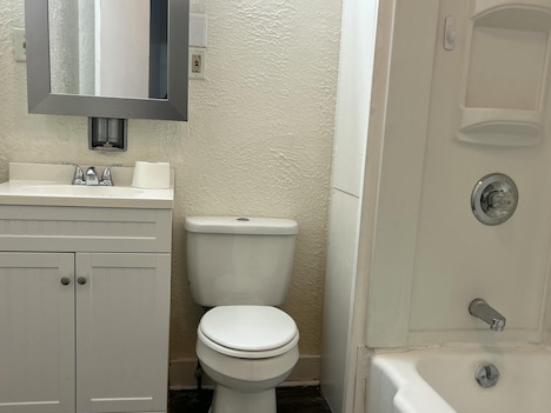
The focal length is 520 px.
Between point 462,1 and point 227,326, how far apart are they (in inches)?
48.2

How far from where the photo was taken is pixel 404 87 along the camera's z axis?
156 cm

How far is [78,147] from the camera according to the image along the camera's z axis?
198 cm

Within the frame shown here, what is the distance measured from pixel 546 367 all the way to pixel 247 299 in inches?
40.6

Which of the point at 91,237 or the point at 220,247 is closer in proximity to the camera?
the point at 91,237

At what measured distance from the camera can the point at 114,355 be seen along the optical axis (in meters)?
1.65

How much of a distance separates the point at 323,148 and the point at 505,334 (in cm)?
97

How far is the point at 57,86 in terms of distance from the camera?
1.87m

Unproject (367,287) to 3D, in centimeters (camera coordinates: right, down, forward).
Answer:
(30, 26, 165)

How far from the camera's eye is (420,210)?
1.62m

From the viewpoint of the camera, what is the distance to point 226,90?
6.67 feet

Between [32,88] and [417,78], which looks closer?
[417,78]

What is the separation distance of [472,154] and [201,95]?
1019mm

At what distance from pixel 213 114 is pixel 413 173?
0.84m

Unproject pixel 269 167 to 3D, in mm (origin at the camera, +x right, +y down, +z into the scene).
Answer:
(-26, -155, 2096)

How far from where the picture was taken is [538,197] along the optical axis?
1679 millimetres

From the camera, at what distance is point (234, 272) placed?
6.26 ft

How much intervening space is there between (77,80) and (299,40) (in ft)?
2.77

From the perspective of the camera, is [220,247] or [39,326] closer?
[39,326]

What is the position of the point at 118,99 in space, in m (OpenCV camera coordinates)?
(-0.57, -0.38, 1.89)

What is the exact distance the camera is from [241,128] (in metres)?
2.06
